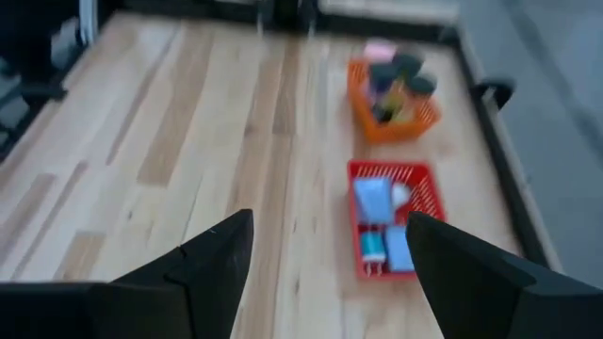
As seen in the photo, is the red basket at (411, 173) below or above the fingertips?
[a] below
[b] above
[b]
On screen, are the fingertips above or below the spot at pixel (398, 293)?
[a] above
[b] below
[a]
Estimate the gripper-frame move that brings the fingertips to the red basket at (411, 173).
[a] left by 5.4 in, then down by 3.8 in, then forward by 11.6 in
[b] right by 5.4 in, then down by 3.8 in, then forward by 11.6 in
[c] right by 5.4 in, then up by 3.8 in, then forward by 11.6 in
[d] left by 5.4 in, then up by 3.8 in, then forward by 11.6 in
[b]
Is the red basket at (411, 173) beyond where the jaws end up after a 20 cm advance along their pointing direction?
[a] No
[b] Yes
[b]
